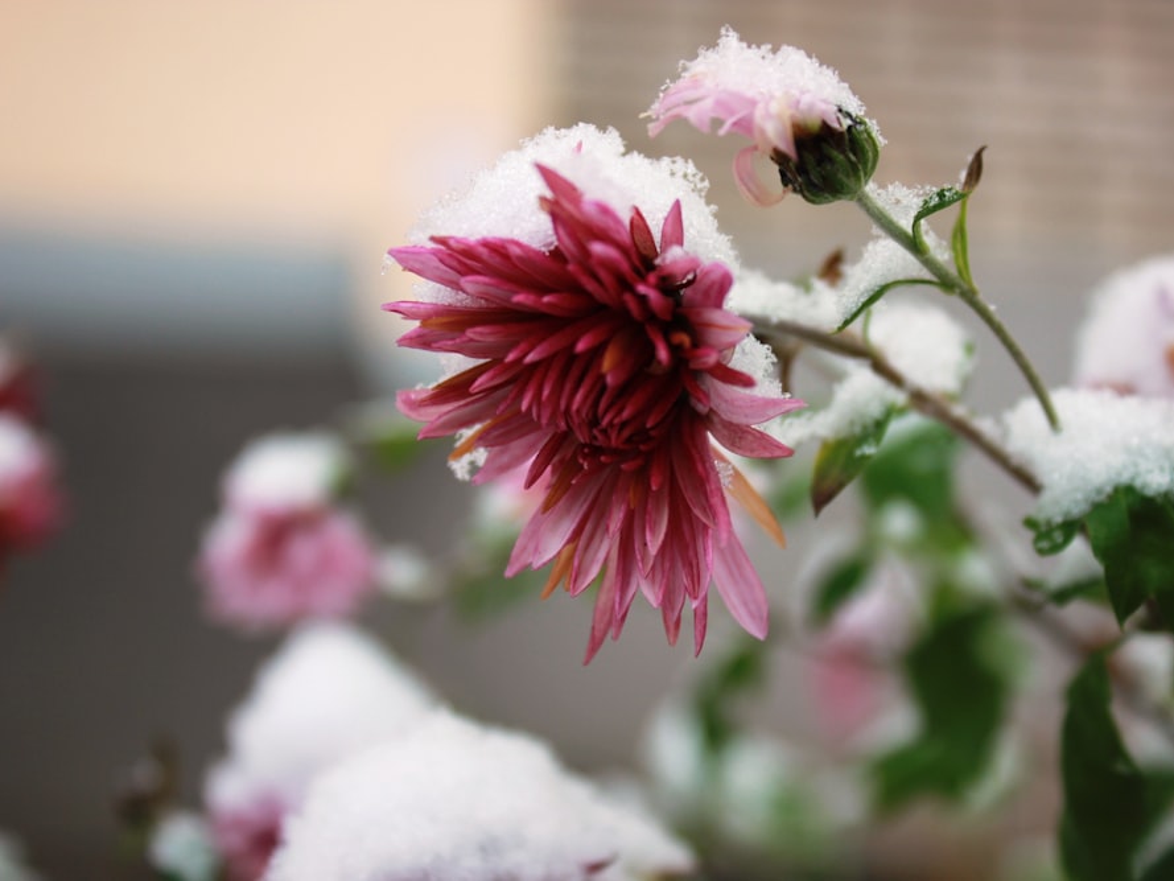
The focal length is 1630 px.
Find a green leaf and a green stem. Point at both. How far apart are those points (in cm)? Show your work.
Green leaf: at (950, 709), depth: about 24.5 cm
Green stem: at (960, 293), depth: about 15.1 cm
Difference across the image: about 5.6 cm
Depth difference = 24.5 - 15.1 = 9.4 cm
Straight-line distance = sqrt(difference across the image^2 + depth difference^2) = sqrt(5.6^2 + 9.4^2) = 10.9 cm
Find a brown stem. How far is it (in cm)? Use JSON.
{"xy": [907, 388], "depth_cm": 16.6}
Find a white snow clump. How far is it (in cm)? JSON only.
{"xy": [1105, 449], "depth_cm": 16.4}
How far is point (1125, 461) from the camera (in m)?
0.16
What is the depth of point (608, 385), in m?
0.14
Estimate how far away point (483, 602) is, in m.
0.28
